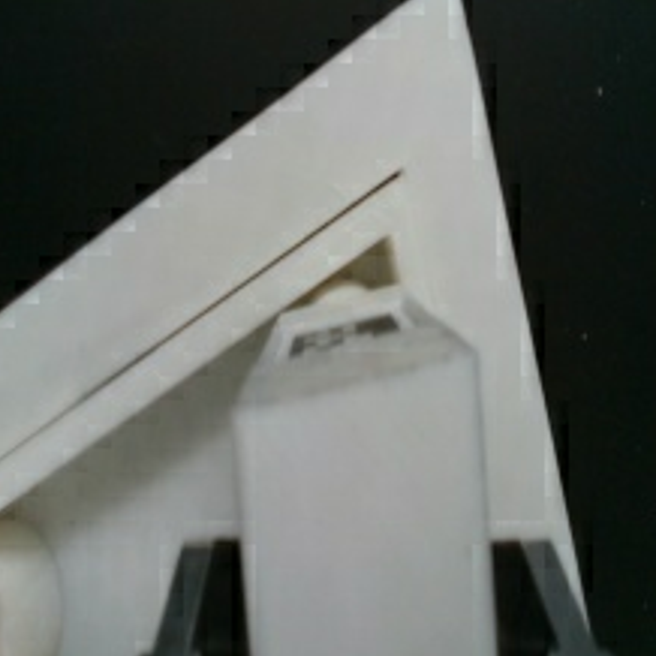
[INFO] estimated 3D distance, the point at (347, 254) to the leg seen at (353, 488): 0.066 meters
[INFO] distance the point at (371, 269) to the point at (200, 31): 0.068 meters
[INFO] distance from camera to the leg seen at (353, 488): 0.059 meters
[INFO] straight-line distance the point at (615, 103) to the point at (133, 449): 0.160 meters
[INFO] farther-by the point at (133, 449) vs the point at (148, 353): 0.029 meters
[INFO] camera depth of the point at (200, 31): 0.145 meters
[INFO] camera-to-point at (371, 269) distance: 0.128 meters
[INFO] the point at (422, 254) distance from viewpoint: 0.119 meters
